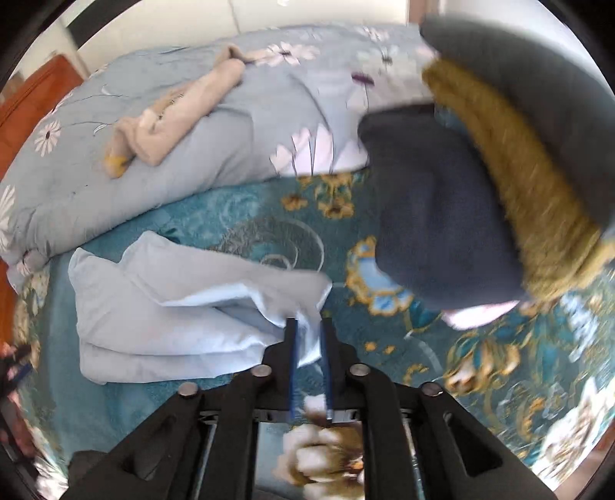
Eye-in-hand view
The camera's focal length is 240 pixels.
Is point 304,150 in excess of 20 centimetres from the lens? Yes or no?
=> Yes
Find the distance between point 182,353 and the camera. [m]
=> Estimated at 0.199 metres.
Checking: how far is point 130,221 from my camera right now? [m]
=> Point 130,221 sits about 0.317 metres away.
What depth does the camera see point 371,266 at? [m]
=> Roughly 0.233 metres.
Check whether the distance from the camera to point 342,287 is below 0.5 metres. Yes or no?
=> Yes
